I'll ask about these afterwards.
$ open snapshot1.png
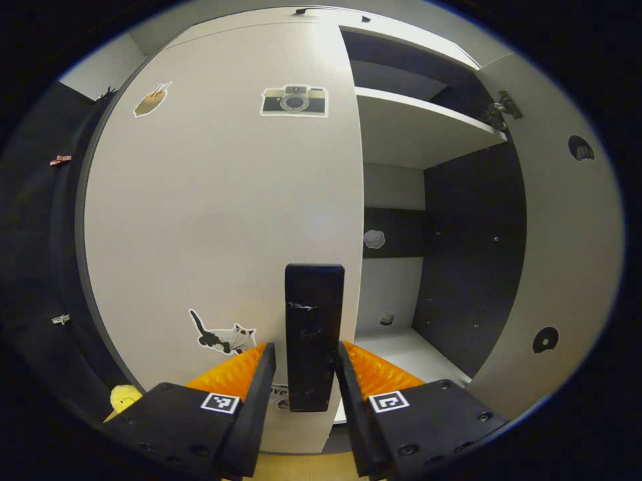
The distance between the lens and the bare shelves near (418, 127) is 22.6 centimeters.
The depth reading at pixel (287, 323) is 10.5 centimeters.
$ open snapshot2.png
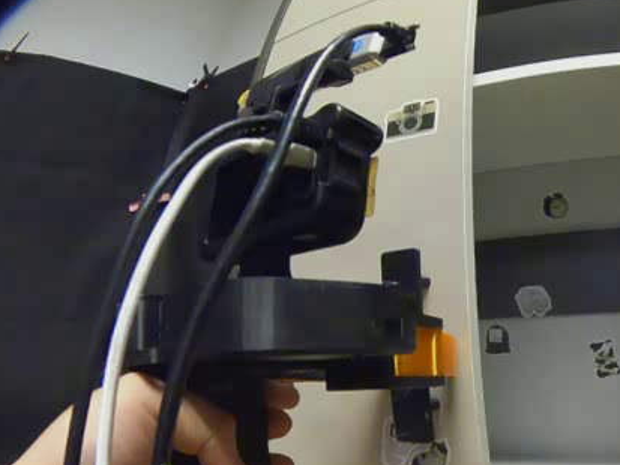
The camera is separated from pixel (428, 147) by 35.4 centimeters.
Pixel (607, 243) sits 49.4 centimeters from the camera.
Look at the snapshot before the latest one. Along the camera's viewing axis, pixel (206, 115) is 11.7 centimeters out.
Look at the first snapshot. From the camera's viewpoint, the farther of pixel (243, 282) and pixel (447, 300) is pixel (447, 300).
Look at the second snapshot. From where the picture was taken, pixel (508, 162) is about 58.9 centimeters away.
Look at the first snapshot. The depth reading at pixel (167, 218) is 12.2 centimeters.
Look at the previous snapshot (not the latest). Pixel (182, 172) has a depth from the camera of 12.0 centimeters.
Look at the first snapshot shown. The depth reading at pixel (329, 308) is 10.4 centimeters.
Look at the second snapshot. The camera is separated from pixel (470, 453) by 28.5 centimeters.
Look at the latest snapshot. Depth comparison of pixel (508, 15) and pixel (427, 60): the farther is pixel (508, 15).
